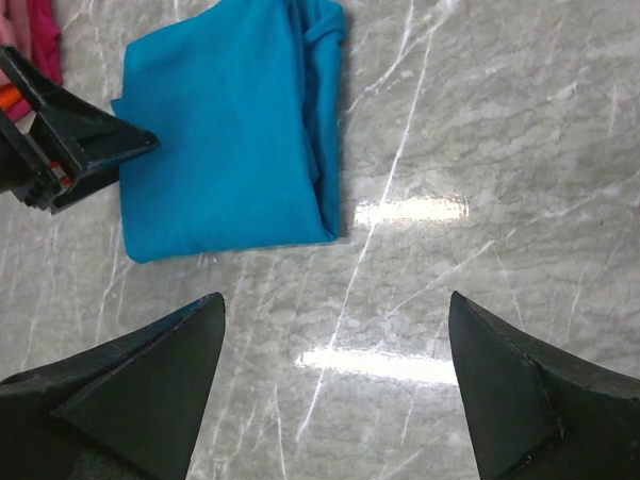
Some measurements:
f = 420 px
Q1. What's the approach-axis offset to the cloth seen at (232, 84) from the fingertips? [centimeters] Tell me briefly.
A1. Approximately 24.4 cm.

Q2. What lateral offset separates the cloth seen at (232, 84) from the gripper's fingertips? [centimeters] Reply in plain English.
A2. 9.3 cm to the left to line up with the cloth seen at (232, 84).

